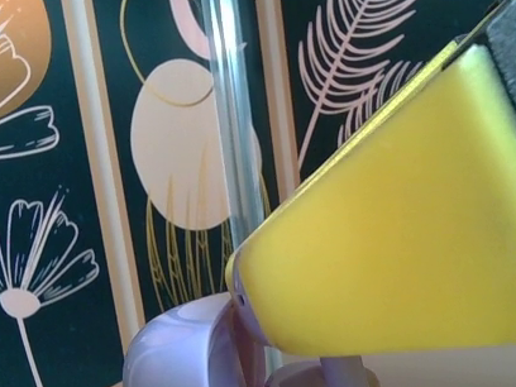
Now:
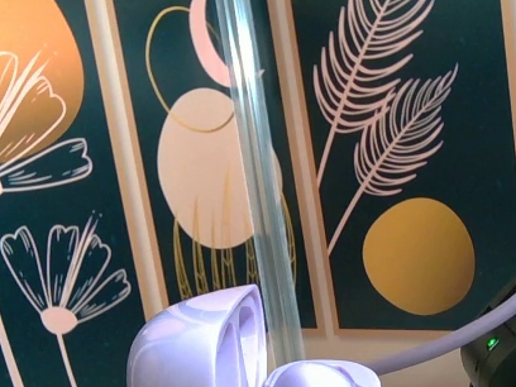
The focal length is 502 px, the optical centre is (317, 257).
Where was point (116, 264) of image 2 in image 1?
[84, 244]
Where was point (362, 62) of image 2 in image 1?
[350, 41]
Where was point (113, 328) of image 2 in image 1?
[79, 311]
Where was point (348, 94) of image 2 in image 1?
[334, 73]
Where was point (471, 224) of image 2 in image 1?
hidden
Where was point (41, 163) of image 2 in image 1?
[1, 131]
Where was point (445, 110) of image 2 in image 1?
hidden
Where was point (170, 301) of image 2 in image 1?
[140, 284]
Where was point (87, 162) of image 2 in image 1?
[54, 132]
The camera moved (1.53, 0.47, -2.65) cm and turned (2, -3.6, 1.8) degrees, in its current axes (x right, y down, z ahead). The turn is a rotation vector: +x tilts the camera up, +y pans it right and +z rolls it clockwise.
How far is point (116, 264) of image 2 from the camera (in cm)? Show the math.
In image 1: (84, 244)
Lens distortion: small
With the camera's turn undone = (84, 244) rotated by (-2, 3.6, -1.8) degrees = (121, 268)
Parallax in x = 121 - 116 = 5 px, too small to triangulate
Estimated depth: about 62.5 cm
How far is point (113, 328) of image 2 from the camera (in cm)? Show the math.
In image 1: (79, 311)
Lens distortion: small
With the camera's turn undone = (79, 311) rotated by (-2, 3.6, -1.8) degrees = (118, 334)
Parallax in y = 334 - 328 = 6 px, too small to triangulate
Estimated depth: about 61.6 cm
